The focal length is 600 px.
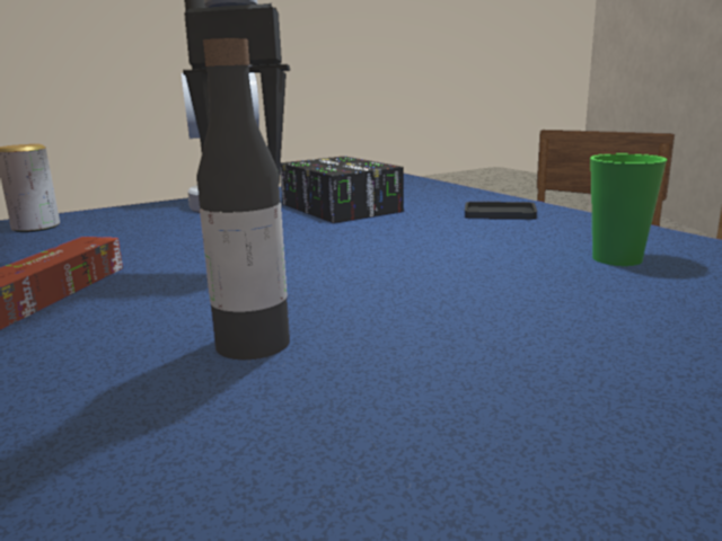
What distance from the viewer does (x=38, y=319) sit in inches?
21.85

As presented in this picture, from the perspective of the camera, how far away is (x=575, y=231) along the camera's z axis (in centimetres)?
80.2

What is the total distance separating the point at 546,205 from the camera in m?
0.961

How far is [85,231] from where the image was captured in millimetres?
882

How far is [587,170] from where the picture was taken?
2.005 metres

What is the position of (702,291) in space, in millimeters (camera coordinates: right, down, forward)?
(325, 20, 576)

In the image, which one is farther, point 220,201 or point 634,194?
point 634,194

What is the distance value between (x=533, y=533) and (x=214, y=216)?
0.287 m

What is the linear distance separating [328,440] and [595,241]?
43.9 centimetres

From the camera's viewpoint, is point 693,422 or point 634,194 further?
point 634,194

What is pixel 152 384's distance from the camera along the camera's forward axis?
429mm

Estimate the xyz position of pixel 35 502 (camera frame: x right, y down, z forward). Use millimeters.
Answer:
(-168, 120, 312)

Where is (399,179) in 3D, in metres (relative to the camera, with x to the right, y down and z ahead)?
(0.059, -0.139, 0.924)

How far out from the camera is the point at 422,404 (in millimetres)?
393

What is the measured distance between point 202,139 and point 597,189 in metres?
0.422

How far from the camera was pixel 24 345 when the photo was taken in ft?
1.642

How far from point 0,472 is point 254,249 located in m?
0.205

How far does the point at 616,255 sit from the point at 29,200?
0.788 metres

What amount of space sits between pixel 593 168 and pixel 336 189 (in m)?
0.361

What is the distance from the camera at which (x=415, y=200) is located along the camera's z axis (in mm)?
1034

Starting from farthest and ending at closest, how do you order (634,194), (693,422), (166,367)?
(634,194) > (166,367) > (693,422)

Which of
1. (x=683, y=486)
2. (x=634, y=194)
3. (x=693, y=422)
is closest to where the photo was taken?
(x=683, y=486)
